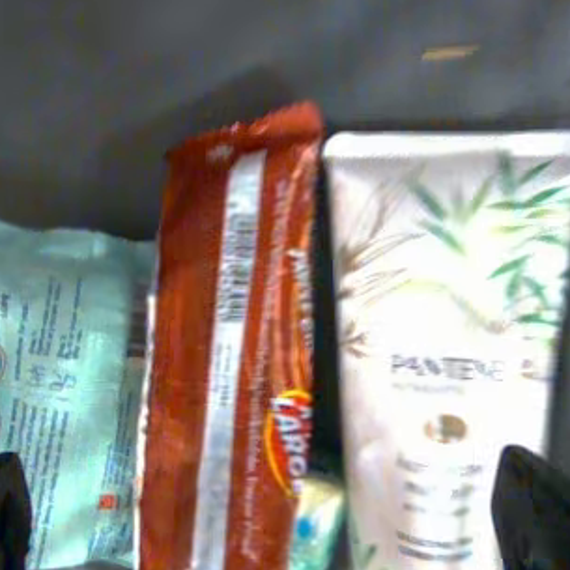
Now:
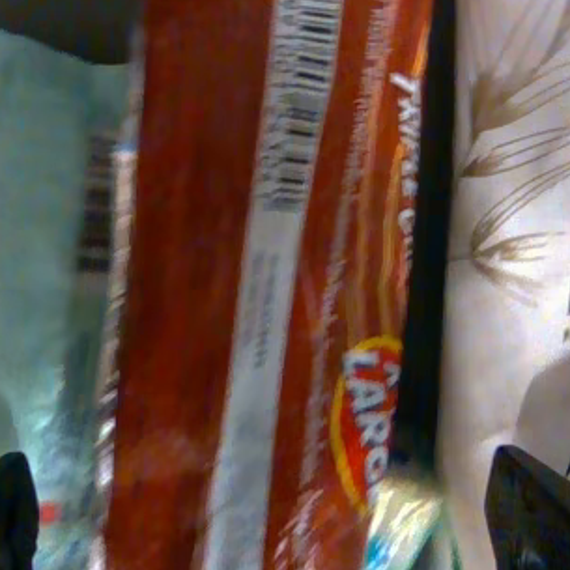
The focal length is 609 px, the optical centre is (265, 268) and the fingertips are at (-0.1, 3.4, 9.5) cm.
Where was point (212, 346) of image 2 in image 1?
[197, 394]
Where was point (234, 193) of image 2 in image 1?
[206, 314]
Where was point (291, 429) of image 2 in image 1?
[240, 439]
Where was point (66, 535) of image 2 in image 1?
[118, 518]
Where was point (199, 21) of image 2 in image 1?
[187, 230]
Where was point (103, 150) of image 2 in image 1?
[141, 292]
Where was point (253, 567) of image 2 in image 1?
[222, 521]
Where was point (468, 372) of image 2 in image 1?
[349, 409]
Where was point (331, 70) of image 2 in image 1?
[254, 251]
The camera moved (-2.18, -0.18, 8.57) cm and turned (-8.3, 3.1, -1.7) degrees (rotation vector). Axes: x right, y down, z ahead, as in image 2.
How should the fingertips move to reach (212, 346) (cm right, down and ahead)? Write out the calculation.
Same point in image 1: (197, 394)
Lens distortion: small
With the camera's turn undone = (197, 394) rotated by (8.3, -3.1, 1.7) degrees = (163, 302)
Disparity in x = 163 - 212 = -49 px
Pixels from centre = 163 - 265 = -102 px
Depth = (focal length * move right - pixels from centre * move ahead) / disparity = (609 * (-2.18) - (-102) * 8.57) / (-49) = (-1327.62 - (-874.14)) / (-49) = -453.48 / (-49) = 9.3 cm
Right of the camera = (x - centre x) * depth / focal length = (212 - 265) * 9.3 / 609 = -0.8 cm
Down from the camera = (y - centre y) * depth / focal length = (346 - 268) * 9.3 / 609 = 1.2 cm
From the fingertips = (right, down, depth) - fingertips = (-0.8, 1.2, 9.3) - (-0.1, 3.4, 9.5) = (-0.7, -2.2, -0.2) cm
Between the fingers? no
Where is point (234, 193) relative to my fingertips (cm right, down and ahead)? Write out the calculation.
Same point in image 1: (206, 314)
Lens distortion: small
With the camera's turn undone = (206, 314) rotated by (8.3, -3.1, 1.7) degrees = (172, 223)
Disparity in x = 172 - 234 = -62 px
Pixels from centre = 172 - 265 = -93 px
Depth = (focal length * move right - pixels from centre * move ahead) / disparity = (609 * (-2.18) - (-93) * 8.57) / (-62) = (-1327.62 - (-797.01)) / (-62) = -530.61 / (-62) = 8.6 cm
Right of the camera = (x - centre x) * depth / focal length = (234 - 265) * 8.6 / 609 = -0.4 cm
Down from the camera = (y - centre y) * depth / focal length = (193 - 268) * 8.6 / 609 = -1.1 cm
From the fingertips = (right, down, depth) - fingertips = (-0.4, -1.1, 8.6) - (-0.1, 3.4, 9.5) = (-0.3, -4.5, -0.9) cm
Between the fingers? no
